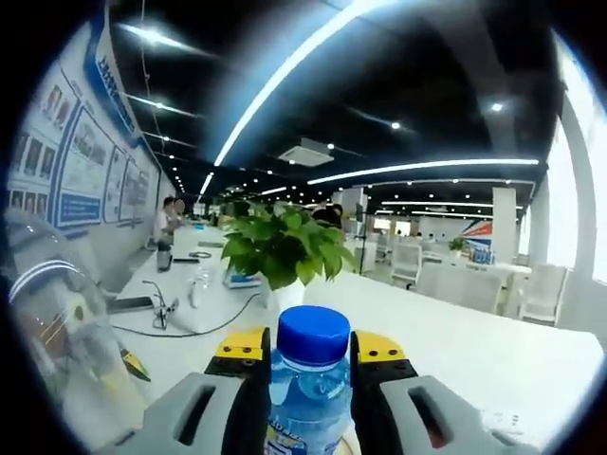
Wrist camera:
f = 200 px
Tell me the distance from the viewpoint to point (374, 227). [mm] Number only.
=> 5039
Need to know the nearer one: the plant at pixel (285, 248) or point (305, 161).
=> plant at pixel (285, 248)
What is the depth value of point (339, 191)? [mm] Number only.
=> 5181
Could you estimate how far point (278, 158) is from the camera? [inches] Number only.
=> 177.4
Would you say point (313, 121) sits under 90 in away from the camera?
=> Nope
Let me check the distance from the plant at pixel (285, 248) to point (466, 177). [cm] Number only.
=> 488.2
